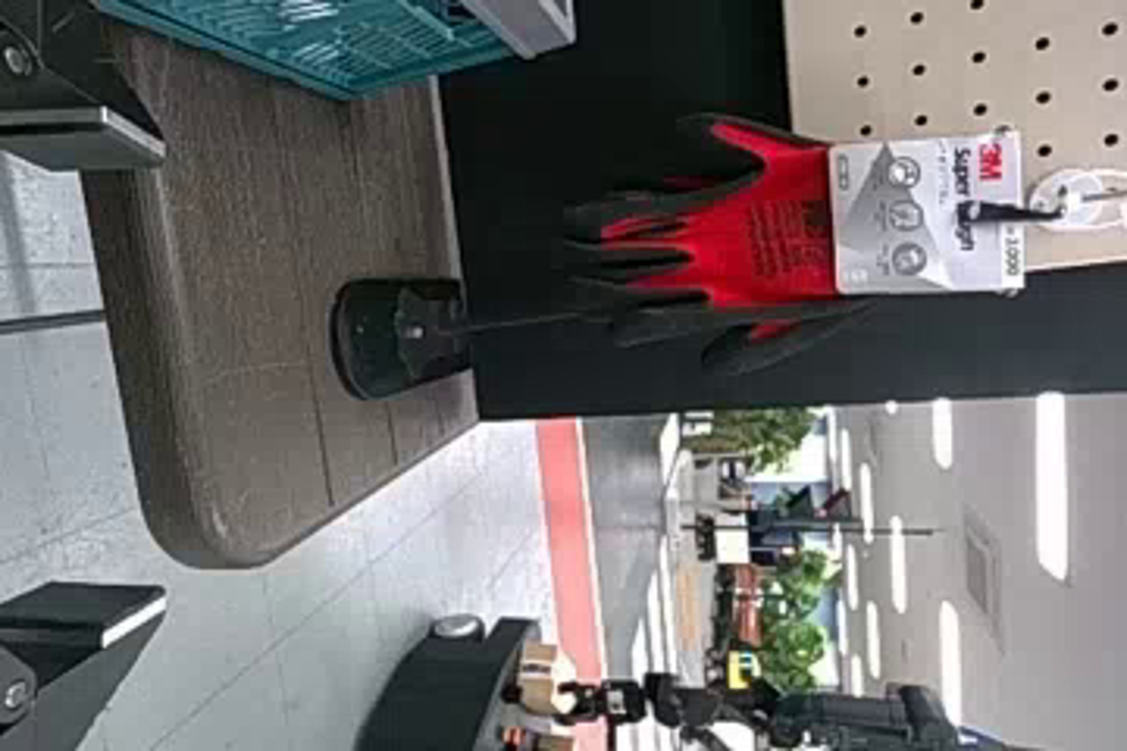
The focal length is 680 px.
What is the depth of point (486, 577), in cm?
255.5
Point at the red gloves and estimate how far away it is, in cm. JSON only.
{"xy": [740, 236], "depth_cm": 35.4}
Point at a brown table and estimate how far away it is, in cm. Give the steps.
Pixel: (255, 314)
Edges: (255, 76), (307, 533)
Size in the image = √((307 - 255)² + (533 - 76)²) = 460 px
True size ≈ 25.0 cm
Depth = focal length · true size / size in the image = 680 · 25.0 / 460 = 37.0 cm
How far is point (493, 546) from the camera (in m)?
2.624
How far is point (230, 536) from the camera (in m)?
0.326
